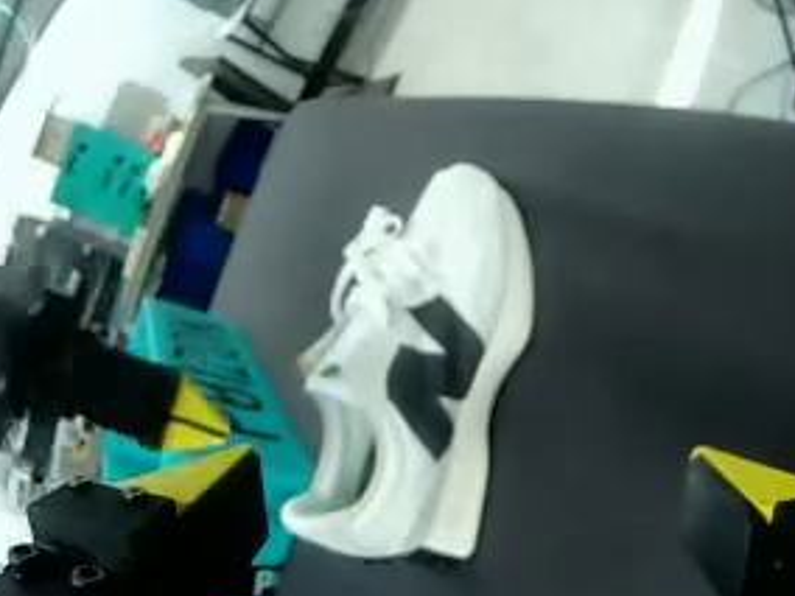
Which direction, as seen by the camera, would carry the shoebox at (174, 331) toward the shoe at (424, 345) rather than away from it: right or left?
A) right
B) left
=> A)
One person says the shoe at (424, 345) is left of the shoebox at (174, 331) in the camera view; another says right. Which word did the mistaken person use: right or left?
A) left
B) right
=> A)
If the two were slid sideways, each keeping its distance from the camera, until they overlapped in the picture, which of the shoebox at (174, 331) or the shoe at (424, 345) would be on top?
A) the shoe
B) the shoebox
=> A)
